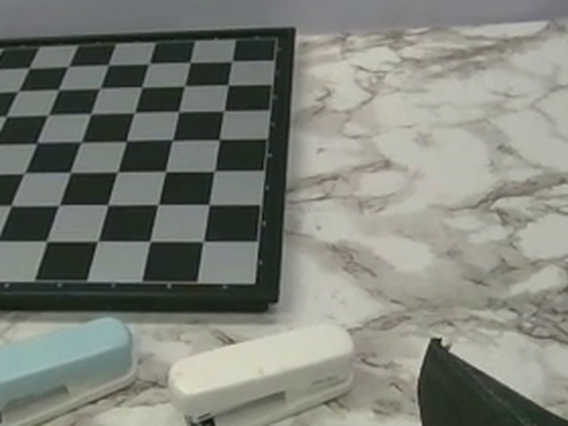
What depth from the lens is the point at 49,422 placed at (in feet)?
1.47

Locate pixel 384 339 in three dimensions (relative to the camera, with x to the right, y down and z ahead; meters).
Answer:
(0.060, 0.077, 0.483)

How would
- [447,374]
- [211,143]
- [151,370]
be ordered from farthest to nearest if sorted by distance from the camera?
[211,143], [151,370], [447,374]

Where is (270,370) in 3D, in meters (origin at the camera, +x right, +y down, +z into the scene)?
(-0.007, 0.083, 0.416)

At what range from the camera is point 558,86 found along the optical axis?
666 mm

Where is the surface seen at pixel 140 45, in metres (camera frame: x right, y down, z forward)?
(-0.127, -0.147, 0.706)

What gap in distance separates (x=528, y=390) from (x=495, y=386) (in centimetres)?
35.7

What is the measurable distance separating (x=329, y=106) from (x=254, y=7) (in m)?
0.14

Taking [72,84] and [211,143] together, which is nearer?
[211,143]

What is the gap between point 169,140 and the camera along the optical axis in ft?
1.97

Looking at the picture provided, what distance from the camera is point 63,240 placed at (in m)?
0.53

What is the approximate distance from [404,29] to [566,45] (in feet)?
0.46

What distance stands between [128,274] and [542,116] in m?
0.35

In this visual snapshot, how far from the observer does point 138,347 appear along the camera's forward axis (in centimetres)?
48.5

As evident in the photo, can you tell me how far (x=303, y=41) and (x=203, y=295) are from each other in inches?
12.85

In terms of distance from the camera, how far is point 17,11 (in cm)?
72.5

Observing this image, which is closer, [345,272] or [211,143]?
[345,272]

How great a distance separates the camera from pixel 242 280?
495mm

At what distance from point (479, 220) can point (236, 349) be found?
218 mm

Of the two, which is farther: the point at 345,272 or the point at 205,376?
the point at 345,272

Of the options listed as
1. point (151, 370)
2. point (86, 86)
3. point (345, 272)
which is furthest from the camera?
point (86, 86)

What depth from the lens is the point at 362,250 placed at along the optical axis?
53.9 cm

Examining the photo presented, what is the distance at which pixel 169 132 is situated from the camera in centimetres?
61.0
